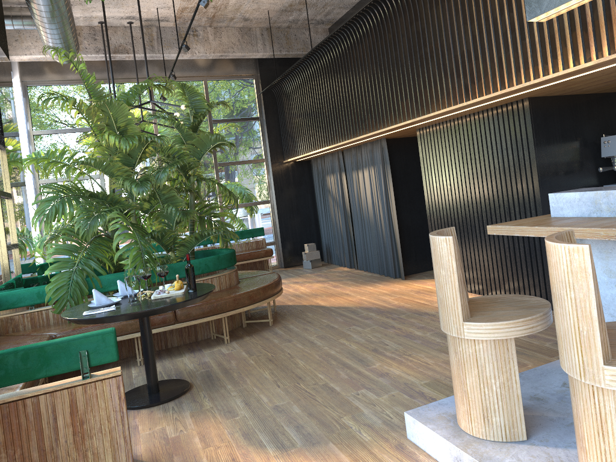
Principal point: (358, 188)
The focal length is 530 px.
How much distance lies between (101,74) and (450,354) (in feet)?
28.3

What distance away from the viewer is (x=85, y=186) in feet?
29.8

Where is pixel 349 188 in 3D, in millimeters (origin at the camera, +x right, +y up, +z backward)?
(-162, -5, -8890)

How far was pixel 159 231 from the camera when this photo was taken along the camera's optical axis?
5.74 metres

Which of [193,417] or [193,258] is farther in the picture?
[193,258]

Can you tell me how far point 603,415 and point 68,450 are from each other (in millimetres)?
2388

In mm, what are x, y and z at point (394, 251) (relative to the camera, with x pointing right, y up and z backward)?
(513, -918, -7726)

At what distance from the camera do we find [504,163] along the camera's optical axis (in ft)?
17.9

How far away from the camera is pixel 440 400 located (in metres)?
3.00

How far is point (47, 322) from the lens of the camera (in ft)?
16.5

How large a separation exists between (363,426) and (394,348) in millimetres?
1405

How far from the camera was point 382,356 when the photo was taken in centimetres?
435

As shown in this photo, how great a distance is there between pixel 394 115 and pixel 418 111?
508mm

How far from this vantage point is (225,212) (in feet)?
22.9

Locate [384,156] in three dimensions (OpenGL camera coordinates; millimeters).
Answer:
(358, 459, -7619)

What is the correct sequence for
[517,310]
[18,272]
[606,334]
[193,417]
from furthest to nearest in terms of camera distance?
1. [18,272]
2. [193,417]
3. [517,310]
4. [606,334]

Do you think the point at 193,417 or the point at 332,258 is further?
the point at 332,258

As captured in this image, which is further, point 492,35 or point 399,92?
point 399,92

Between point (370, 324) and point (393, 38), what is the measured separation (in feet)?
10.5

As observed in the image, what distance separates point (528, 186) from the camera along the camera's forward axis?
518 cm

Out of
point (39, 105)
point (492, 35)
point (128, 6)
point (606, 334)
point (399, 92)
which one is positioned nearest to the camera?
point (606, 334)

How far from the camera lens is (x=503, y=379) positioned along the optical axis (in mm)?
2452

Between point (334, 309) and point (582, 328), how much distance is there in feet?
15.3
